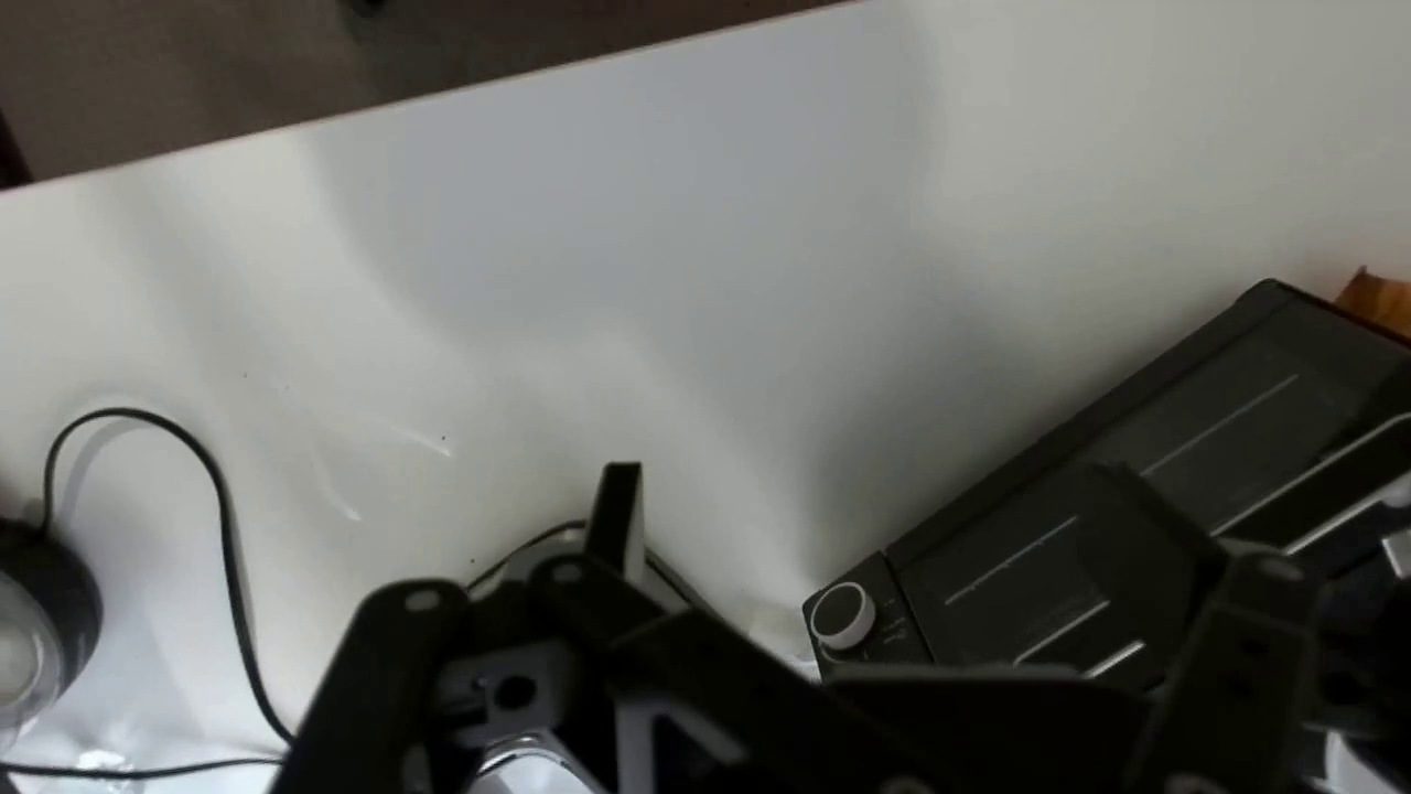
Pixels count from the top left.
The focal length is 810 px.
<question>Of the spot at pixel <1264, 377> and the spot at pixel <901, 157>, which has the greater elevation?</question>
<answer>the spot at pixel <1264, 377></answer>
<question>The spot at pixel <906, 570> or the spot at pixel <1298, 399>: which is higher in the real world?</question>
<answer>the spot at pixel <1298, 399></answer>
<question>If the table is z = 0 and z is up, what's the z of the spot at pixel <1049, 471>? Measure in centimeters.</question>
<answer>4.4 cm</answer>
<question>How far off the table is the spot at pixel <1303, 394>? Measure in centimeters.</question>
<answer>9.8 cm</answer>
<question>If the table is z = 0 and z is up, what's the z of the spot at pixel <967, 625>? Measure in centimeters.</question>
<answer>10.5 cm</answer>
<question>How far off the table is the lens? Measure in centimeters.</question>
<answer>49.9 cm</answer>
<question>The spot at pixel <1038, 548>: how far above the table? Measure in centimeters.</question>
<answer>8.3 cm</answer>
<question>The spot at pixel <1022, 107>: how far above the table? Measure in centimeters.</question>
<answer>0.0 cm</answer>
